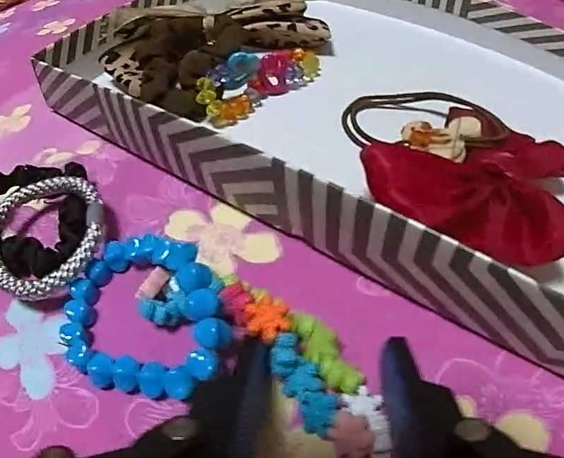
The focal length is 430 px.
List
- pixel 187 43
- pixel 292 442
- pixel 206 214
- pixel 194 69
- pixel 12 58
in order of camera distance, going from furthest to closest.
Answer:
pixel 12 58 > pixel 187 43 > pixel 194 69 > pixel 206 214 > pixel 292 442

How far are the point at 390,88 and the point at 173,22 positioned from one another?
5.18 inches

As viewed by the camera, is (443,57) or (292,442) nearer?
(292,442)

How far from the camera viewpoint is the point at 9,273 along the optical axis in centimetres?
13.7

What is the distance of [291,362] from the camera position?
120 mm

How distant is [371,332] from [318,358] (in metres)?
0.021

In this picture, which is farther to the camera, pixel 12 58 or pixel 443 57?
pixel 12 58

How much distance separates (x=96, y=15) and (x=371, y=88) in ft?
0.935

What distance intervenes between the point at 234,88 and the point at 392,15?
161 millimetres

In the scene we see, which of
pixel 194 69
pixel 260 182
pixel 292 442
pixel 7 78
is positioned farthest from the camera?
pixel 7 78

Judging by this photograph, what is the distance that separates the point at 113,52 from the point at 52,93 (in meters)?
0.045

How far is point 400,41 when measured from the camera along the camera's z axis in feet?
0.866

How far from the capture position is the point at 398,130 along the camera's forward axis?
7.82 inches

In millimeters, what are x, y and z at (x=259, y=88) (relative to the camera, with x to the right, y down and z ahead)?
(-12, -73, 214)

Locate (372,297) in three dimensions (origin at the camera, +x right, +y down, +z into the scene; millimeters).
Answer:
(30, 23, 141)

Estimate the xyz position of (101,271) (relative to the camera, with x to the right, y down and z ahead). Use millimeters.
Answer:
(-66, 15, 146)

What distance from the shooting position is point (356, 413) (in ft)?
0.367

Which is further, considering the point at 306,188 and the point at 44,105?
the point at 44,105

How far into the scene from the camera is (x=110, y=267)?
0.489 feet

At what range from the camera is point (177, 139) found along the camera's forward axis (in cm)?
15.6

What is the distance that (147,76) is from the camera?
203 millimetres

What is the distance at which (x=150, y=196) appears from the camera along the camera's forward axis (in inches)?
6.99

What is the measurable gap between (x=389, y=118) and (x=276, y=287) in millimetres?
111
